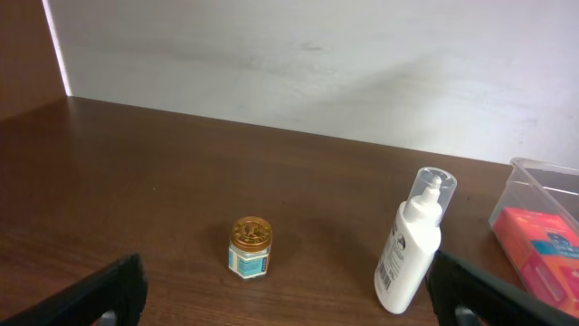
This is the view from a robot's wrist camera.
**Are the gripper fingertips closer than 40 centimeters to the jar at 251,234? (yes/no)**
yes

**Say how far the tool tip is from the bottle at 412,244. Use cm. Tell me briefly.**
The straight-line distance between the gripper tips and the bottle at 412,244 is 17.0 centimeters.

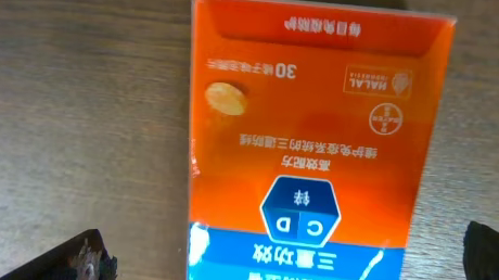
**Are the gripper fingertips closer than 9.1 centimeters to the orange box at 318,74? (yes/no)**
yes

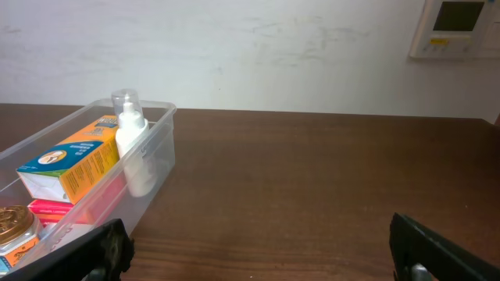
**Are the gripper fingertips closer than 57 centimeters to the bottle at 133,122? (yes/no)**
yes

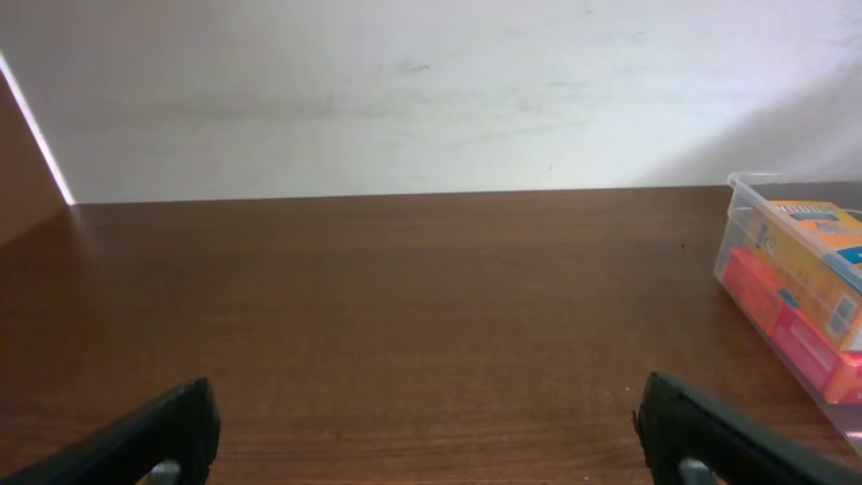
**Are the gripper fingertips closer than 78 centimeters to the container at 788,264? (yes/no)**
yes

